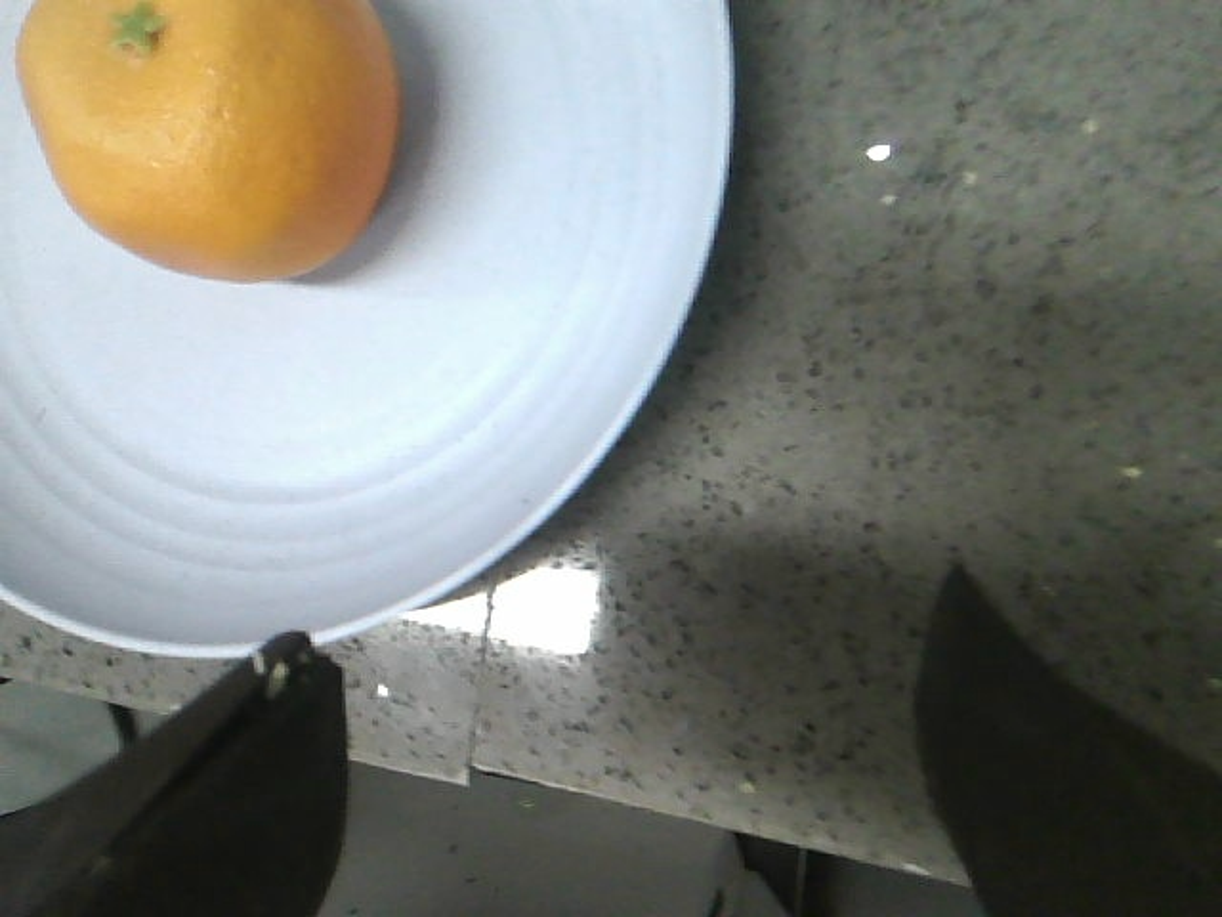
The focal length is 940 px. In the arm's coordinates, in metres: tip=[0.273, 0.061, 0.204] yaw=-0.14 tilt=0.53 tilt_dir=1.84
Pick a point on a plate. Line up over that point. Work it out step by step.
Plate: at (239, 463)
Going straight down, the gripper lands at: (721, 633)
Offset right in the image ≈ -0.114 m
Offset up in the image ≈ 0.041 m
Image right, in the arm's axes = (cos(yaw), sin(yaw)) = (cos(-0.14), sin(-0.14)) = (0.990, -0.140)
Image up, in the arm's axes = (-sin(yaw), cos(yaw)) = (0.140, 0.990)
Move = offset right · image right + offset up · image up = -0.114 · (0.990, -0.140) + 0.041 · (0.140, 0.990) = (-0.107, 0.057) m
Goal = tip + move = (0.273, 0.061) + (-0.107, 0.057) = (0.166, 0.118) m
Distance to move = √((-0.107)² + 0.057²) = 0.121 m
Lined up already (within 0.02 m)? 0.121 ≥ 0.02, so no
